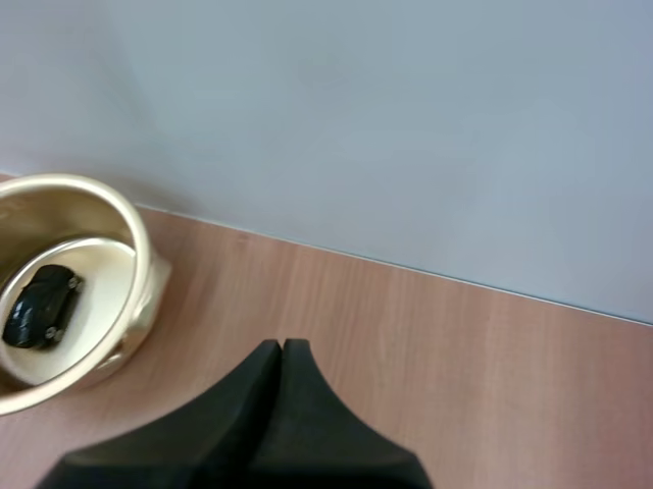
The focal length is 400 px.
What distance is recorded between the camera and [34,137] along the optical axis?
291mm

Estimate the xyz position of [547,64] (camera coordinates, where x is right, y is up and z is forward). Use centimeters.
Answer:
(8.3, 7.0, 14.8)

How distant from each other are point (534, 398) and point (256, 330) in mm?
217

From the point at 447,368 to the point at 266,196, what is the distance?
189 mm

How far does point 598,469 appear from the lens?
0.896 feet

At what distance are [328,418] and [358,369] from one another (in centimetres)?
24.0

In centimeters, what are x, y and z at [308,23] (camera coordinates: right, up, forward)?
(-0.8, 9.0, 15.7)

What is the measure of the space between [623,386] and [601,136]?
0.226 metres

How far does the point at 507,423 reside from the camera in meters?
0.285

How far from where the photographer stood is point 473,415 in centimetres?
28.8

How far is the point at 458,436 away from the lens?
28.1 cm

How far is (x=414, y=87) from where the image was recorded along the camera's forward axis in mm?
172

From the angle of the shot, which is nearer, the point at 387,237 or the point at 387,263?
the point at 387,237

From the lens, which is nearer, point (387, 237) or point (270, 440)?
point (270, 440)

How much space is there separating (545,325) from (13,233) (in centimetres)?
42.6

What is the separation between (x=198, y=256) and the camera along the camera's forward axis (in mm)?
343

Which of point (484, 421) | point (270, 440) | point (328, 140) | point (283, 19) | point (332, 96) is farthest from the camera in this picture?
point (484, 421)

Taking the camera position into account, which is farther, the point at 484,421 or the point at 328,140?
the point at 484,421

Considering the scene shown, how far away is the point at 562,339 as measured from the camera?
0.313 metres

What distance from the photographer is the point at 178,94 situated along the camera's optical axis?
0.697 ft

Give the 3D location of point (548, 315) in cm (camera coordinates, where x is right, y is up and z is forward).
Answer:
(18.0, -5.5, 32.1)

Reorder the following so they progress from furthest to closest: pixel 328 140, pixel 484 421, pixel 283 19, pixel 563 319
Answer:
pixel 563 319
pixel 484 421
pixel 328 140
pixel 283 19

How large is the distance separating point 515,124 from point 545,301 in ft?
0.672
